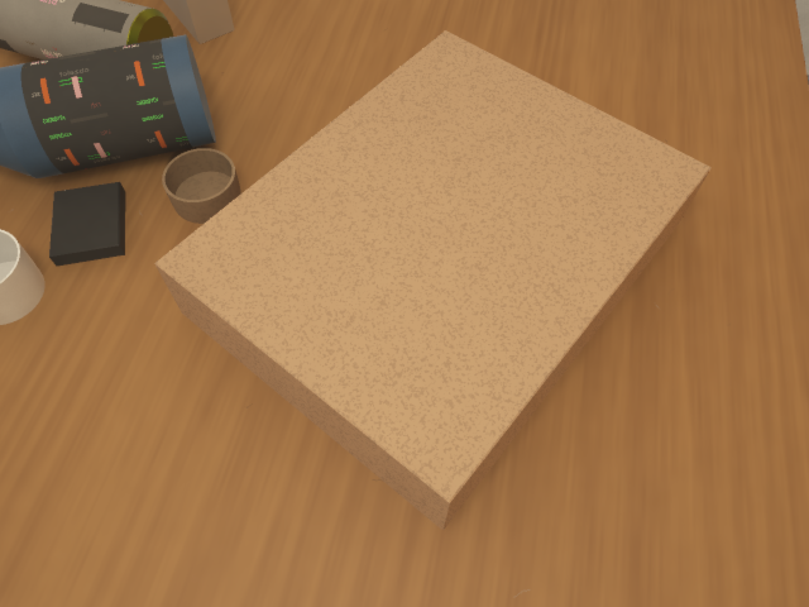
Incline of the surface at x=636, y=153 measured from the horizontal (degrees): 0
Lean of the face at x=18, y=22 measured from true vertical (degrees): 34
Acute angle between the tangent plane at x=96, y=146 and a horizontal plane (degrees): 88
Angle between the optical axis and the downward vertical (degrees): 31
